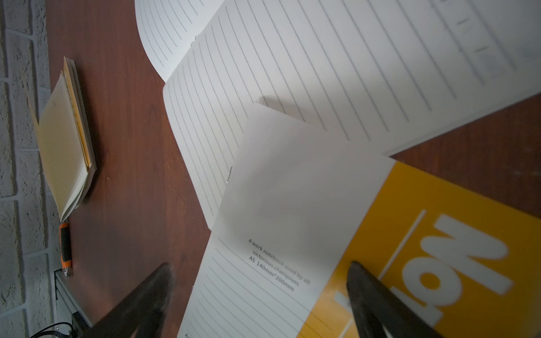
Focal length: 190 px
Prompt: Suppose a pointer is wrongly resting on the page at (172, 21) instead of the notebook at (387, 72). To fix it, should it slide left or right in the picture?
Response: Right

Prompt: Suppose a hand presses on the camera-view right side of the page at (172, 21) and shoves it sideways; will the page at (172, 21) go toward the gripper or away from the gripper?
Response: Away from the gripper

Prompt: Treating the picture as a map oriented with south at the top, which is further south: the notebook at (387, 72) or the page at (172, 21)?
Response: The page

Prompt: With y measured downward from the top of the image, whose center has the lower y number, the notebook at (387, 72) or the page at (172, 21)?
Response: The page

